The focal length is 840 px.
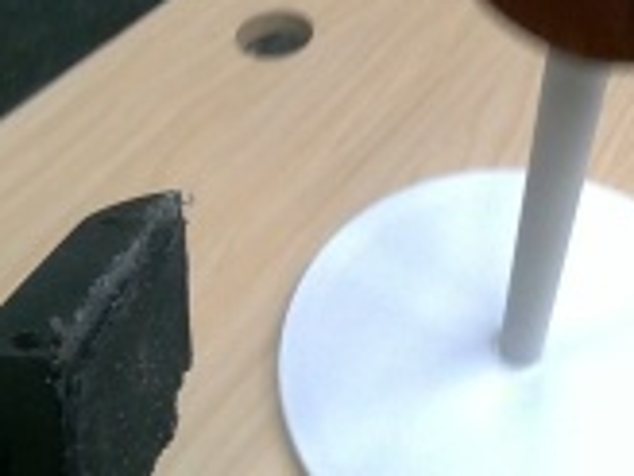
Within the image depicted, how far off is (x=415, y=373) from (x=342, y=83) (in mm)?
204

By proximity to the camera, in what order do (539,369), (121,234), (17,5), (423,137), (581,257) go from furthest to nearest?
(17,5) > (423,137) > (581,257) > (539,369) > (121,234)

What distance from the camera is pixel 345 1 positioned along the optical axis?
0.546m

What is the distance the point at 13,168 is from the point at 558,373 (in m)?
0.311

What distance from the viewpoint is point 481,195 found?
418 mm

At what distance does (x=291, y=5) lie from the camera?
0.549 metres

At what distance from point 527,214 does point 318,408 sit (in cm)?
12.2

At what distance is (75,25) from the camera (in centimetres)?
169.3

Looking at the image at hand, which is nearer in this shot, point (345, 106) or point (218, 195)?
point (218, 195)

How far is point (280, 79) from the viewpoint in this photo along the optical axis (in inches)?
19.83

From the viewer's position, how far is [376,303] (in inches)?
15.09

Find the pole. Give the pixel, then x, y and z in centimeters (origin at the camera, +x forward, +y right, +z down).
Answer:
(550, 199), at (28.4, 8.1, -1.3)

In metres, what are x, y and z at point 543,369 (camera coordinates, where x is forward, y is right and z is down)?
(0.356, 0.097, 0.056)

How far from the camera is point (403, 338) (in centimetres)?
37.1

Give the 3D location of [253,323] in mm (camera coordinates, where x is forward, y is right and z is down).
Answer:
(396, -29, 39)

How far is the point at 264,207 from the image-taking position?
441 mm

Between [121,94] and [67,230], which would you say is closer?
[67,230]

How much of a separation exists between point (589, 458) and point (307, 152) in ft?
0.723
